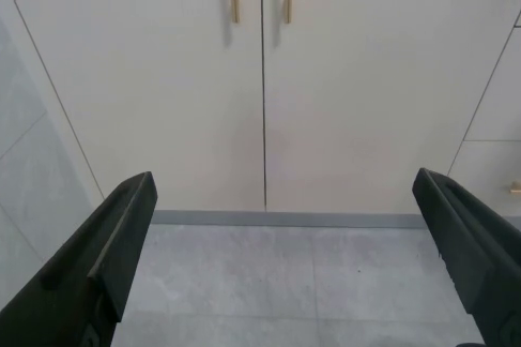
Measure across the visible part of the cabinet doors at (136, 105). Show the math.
Actual size: about 40.4 cm
Edge pixels: (64, 105), (262, 105)
Size in the image = 262 - 64 = 198 px
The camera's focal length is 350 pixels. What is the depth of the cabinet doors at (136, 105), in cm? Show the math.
Distance = focal length * actual size / size in the image = 350 * 40.4 / 198 = 71.4 cm
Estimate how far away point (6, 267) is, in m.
0.610
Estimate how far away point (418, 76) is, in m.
0.643
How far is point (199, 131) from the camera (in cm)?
74.8
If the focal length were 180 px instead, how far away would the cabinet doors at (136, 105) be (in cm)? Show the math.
Distance = focal length * actual size / size in the image = 180 * 40.4 / 198 = 36.7 cm
